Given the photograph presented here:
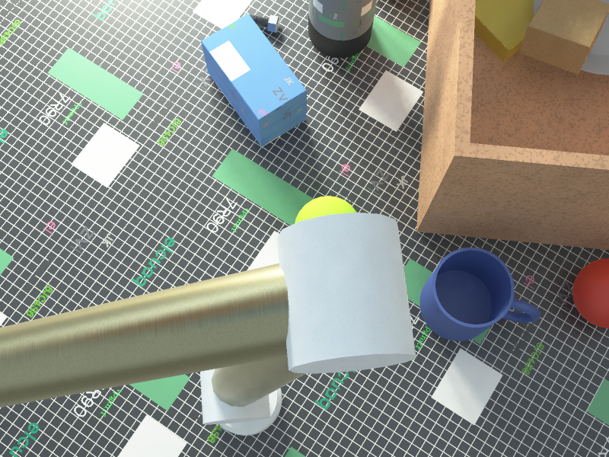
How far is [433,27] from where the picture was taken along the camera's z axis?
0.88 m

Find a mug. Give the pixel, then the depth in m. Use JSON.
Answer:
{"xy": [471, 295], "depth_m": 0.828}

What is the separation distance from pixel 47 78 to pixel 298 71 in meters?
0.29

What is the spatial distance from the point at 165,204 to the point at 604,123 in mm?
510

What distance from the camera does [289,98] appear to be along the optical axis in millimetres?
818

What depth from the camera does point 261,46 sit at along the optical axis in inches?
32.94

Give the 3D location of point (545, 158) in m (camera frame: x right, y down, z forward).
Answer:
(0.200, -0.058, 0.642)

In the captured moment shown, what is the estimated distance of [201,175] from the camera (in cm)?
87.1

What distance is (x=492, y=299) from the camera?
820 mm

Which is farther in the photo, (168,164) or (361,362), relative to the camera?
(168,164)

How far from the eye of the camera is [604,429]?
792mm

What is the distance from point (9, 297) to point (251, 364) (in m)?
0.46

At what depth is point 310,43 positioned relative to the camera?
3.021 feet

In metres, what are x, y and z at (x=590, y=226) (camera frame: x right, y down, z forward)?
(0.288, -0.002, 0.780)

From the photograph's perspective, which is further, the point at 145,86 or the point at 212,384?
the point at 145,86

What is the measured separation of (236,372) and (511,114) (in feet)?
1.72

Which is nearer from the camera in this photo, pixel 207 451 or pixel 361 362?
pixel 361 362

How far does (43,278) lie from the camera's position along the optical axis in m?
0.84
